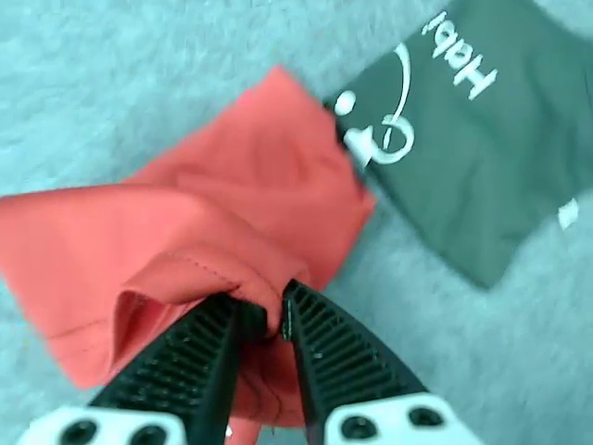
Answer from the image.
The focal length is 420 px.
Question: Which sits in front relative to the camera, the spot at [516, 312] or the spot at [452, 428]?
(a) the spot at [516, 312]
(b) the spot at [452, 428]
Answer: b

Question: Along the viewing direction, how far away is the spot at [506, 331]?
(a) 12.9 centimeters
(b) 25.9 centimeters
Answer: b

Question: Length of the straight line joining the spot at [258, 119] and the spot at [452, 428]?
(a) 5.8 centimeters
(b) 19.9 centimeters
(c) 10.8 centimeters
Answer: b

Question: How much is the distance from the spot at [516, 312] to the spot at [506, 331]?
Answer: 1.4 centimeters.

